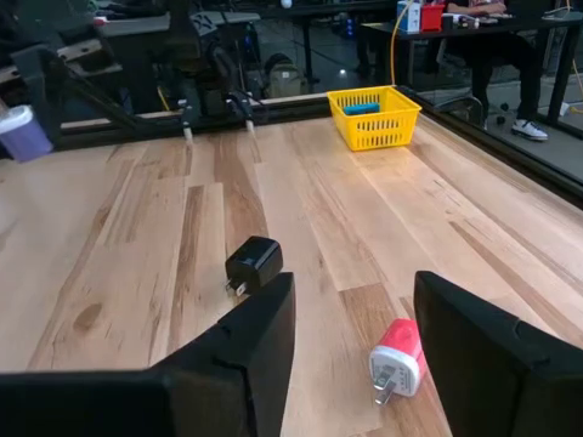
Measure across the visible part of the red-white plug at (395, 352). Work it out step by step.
Actual span ~ 4.0 cm
Edges: (390, 325), (403, 395)
Apparent span = sqrt((403 - 390)**2 + (395 - 325)**2) = 71 px
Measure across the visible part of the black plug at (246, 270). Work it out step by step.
Actual span ~ 5.8 cm
Edges: (226, 289), (277, 243)
Apparent span = sqrt((277 - 226)**2 + (289 - 243)**2) = 69 px
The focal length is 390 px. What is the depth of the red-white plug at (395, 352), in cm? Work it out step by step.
Depth = focal length * actual span / apparent span = 390 * 4.0 / 71 = 22.0 cm
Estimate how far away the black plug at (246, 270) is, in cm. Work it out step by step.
Depth = focal length * actual span / apparent span = 390 * 5.8 / 69 = 32.8 cm
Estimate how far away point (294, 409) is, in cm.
23.4
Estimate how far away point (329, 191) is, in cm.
49.0
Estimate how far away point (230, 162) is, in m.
0.60
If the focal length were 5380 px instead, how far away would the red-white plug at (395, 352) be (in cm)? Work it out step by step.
Depth = focal length * actual span / apparent span = 5380 * 4.0 / 71 = 303.1 cm
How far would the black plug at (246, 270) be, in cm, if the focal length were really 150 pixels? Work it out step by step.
Depth = focal length * actual span / apparent span = 150 * 5.8 / 69 = 12.6 cm
